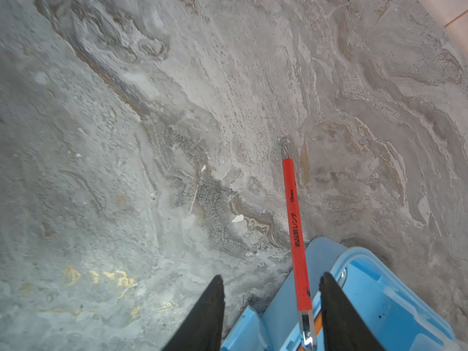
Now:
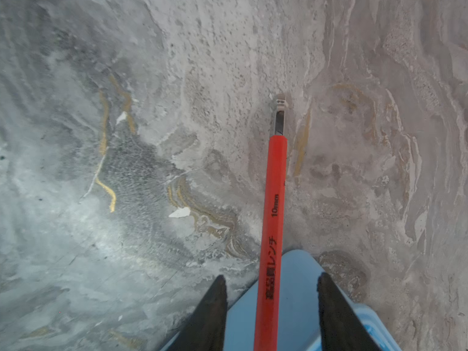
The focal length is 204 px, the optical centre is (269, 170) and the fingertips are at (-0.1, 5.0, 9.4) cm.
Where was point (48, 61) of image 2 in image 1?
[172, 149]
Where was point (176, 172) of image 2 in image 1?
[233, 193]
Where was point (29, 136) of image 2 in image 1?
[164, 185]
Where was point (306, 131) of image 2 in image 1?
[305, 154]
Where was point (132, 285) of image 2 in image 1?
[215, 271]
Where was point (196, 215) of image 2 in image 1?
[247, 219]
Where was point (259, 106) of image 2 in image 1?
[273, 146]
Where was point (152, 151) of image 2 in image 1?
[219, 183]
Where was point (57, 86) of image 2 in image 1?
[176, 159]
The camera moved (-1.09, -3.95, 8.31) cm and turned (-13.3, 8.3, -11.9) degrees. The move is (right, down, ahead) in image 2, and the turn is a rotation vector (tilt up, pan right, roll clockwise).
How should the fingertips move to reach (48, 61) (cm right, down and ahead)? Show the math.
Match in image 1: (172, 149)
Lens distortion: small
Corrected for the turn = (172, 149) rotated by (13.3, -8.3, 11.9) degrees = (137, 68)
Parallax in x = 137 − 48 = 89 px
Pixels from centre = 137 − 269 = -132 px
Depth = (focal length × move right − pixels from centre × move ahead) ÷ parallax = (204 × (-1.09) − (-132) × 8.31) ÷ 89 = (-222.36 − (-1096.92)) ÷ 89 = 874.56 ÷ 89 = 9.8 cm
Right of the camera ≈ -10.6 cm
Down from the camera ≈ -5.0 cm
From the fingertips = (right, down, depth) − fingertips = (-10.6, -5.0, 9.8) − (-0.1, 5.0, 9.4) = (-10.5, -10.0, 0.4) cm
If I closed now, would that point be between the fingertips? no
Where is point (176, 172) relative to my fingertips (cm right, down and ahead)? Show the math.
Match in image 1: (233, 193)
Lens distortion: small
Corrected for the turn = (233, 193) rotated by (13.3, -8.3, 11.9) degrees = (202, 134)
Parallax in y = 134 − 172 = -38 px
Pixels from centre = 134 − 170 = -36 px
Depth = (focal length × move down − pixels from centre × move ahead) ÷ parallax = (204 × (-3.95) − (-36) × 8.31) ÷ (-38) = (-805.8 − (-299.16)) ÷ (-38) = -506.64 ÷ (-38) = 13.3 cm
Right of the camera = (x − centre x) × depth ÷ focal length = (176 − 269) × 13.3 ÷ 204 = -6.1 cm
Down from the camera = (y − centre y) × depth ÷ focal length = (172 − 170) × 13.3 ÷ 204 = 0.1 cm
From the fingertips = (right, down, depth) − fingertips = (-6.1, 0.1, 13.3) − (-0.1, 5.0, 9.4) = (-6.0, -4.9, 3.9) cm
If I closed now, would that point be between the fingertips? no
